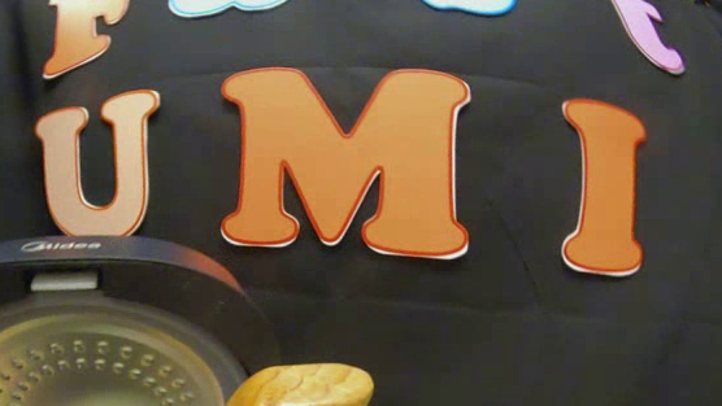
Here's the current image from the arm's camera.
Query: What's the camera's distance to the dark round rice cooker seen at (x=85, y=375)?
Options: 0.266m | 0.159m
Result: 0.159m
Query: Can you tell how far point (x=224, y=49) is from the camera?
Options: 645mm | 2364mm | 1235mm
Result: 645mm
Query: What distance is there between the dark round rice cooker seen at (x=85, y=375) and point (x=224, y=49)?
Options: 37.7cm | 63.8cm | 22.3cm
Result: 63.8cm
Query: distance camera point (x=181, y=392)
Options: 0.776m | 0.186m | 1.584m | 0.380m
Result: 0.186m
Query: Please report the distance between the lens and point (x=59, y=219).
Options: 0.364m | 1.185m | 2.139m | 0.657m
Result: 0.657m
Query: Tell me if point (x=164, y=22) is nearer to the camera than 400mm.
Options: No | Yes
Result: No
